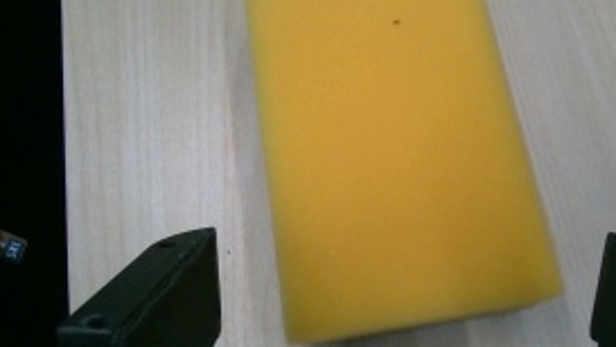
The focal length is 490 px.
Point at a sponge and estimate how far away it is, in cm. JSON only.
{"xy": [393, 138], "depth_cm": 13.2}
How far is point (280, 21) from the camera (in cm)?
14.2
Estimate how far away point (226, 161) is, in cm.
16.8
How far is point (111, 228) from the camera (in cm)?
16.3
